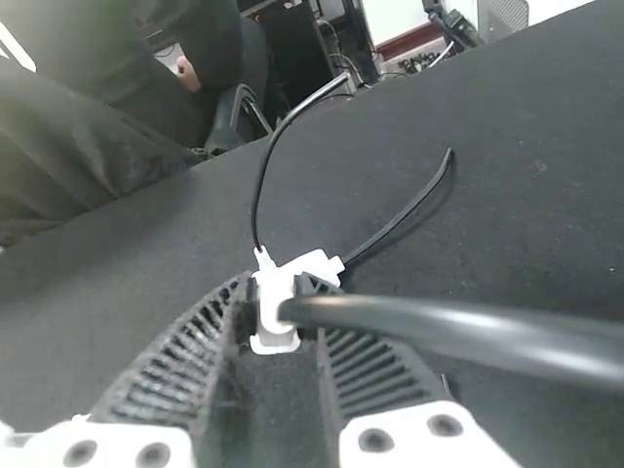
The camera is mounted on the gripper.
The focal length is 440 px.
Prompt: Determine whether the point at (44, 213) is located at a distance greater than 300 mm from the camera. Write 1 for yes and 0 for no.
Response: 1

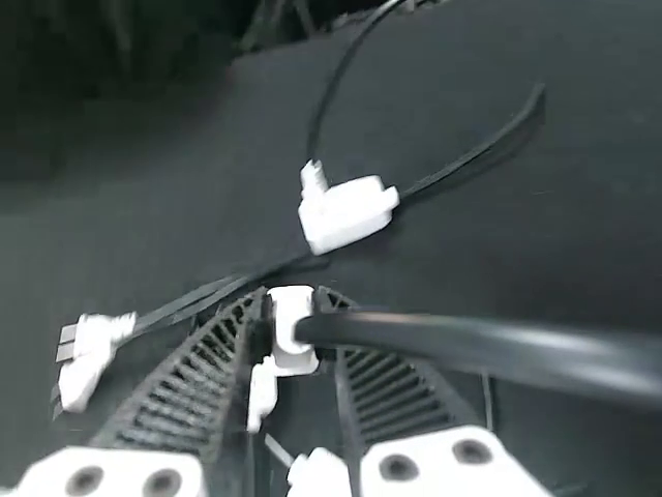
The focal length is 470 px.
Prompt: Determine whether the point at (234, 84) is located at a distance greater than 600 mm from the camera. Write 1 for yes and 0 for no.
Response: 0

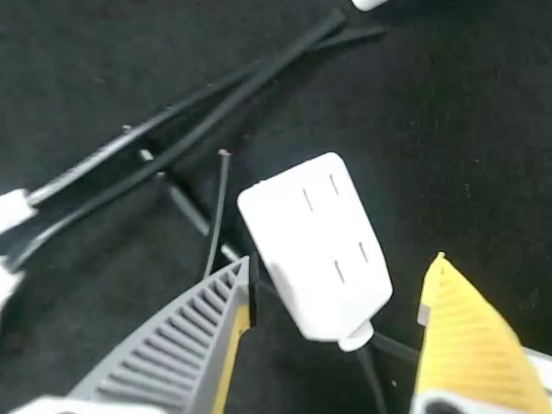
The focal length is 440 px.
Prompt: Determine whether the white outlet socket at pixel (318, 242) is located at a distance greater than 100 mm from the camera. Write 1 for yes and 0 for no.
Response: 1

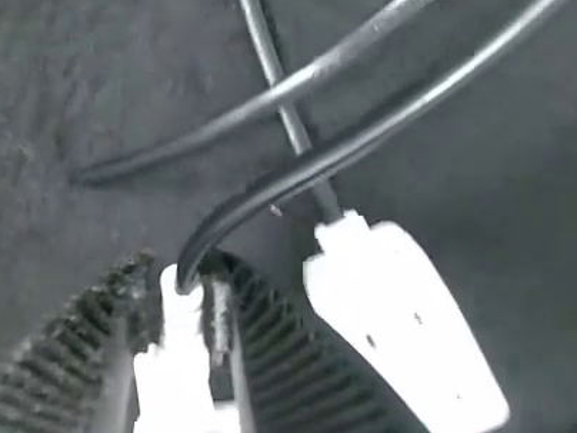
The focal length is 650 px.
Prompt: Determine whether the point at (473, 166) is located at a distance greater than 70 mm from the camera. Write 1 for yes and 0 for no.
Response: 1

